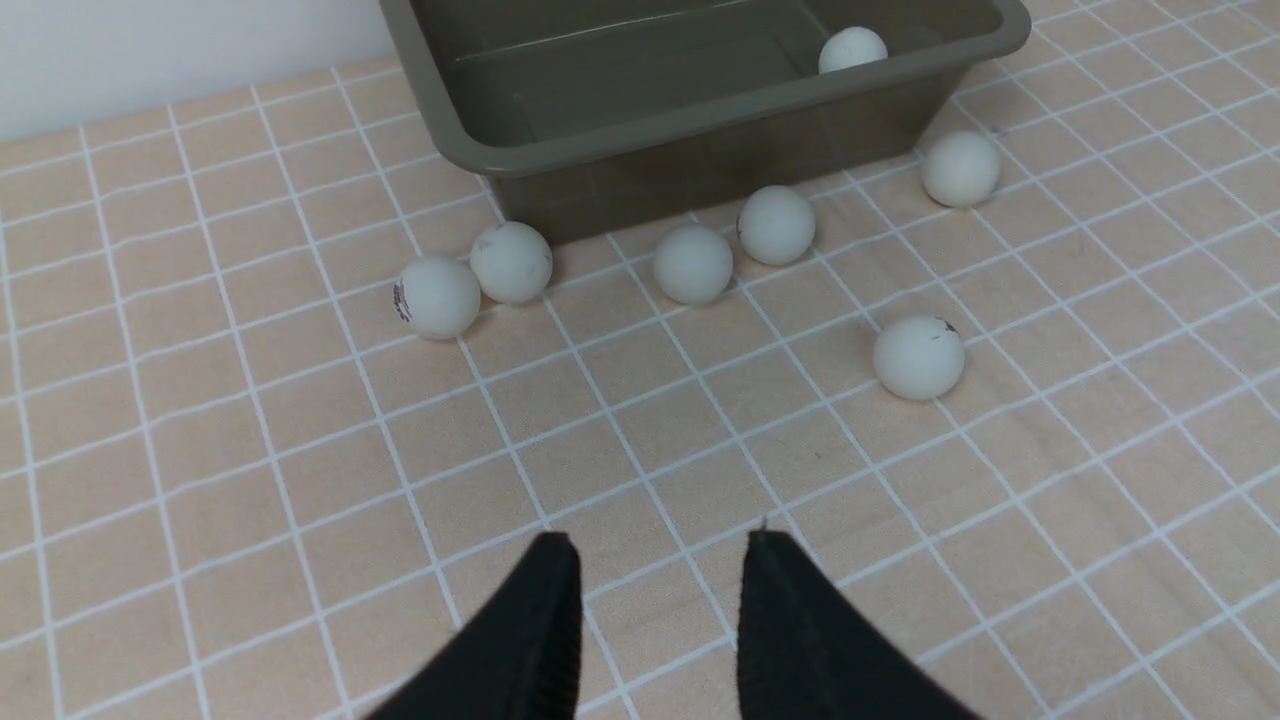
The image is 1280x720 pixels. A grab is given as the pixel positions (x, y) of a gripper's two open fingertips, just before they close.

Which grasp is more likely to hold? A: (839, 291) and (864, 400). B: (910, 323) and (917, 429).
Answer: B

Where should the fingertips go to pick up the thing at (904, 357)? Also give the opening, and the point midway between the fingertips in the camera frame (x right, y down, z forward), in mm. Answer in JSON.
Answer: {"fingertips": [[848, 347], [973, 402]], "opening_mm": 62, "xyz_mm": [125, 1, 425]}

